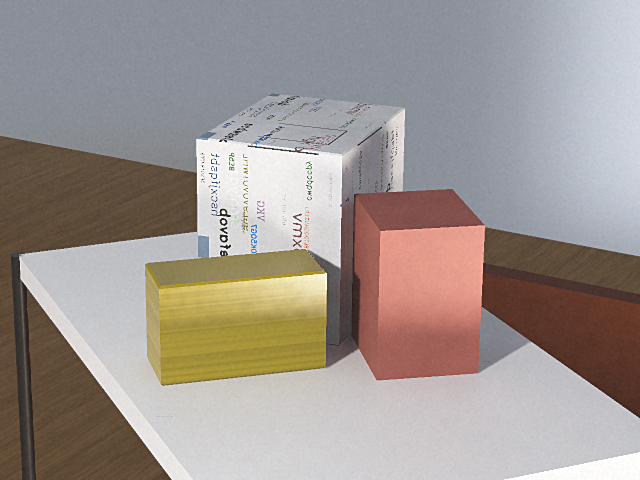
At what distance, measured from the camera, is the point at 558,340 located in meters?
1.27

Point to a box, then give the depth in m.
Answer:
(297, 184), 0.810 m

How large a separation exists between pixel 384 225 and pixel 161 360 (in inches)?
4.73

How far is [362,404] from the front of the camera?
2.512 feet

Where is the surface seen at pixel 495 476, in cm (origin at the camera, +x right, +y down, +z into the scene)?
(7.3, 9.8, 70.0)

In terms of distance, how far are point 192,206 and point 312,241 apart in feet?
17.23

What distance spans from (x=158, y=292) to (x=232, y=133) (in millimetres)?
103

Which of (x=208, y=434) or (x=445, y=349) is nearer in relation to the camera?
(x=208, y=434)

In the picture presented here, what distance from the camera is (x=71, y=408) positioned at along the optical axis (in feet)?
14.53

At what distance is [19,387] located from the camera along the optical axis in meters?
0.97

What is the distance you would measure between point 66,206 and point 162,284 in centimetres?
533.0

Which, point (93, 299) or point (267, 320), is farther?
point (93, 299)

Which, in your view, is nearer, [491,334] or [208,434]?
[208,434]

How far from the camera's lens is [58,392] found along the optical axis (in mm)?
4523

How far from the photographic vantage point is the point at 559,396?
30.57 inches

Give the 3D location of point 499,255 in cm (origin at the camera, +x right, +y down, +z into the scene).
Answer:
(59.6, 5.1, 559.2)

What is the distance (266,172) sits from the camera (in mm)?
814

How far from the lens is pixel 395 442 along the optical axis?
72.9cm
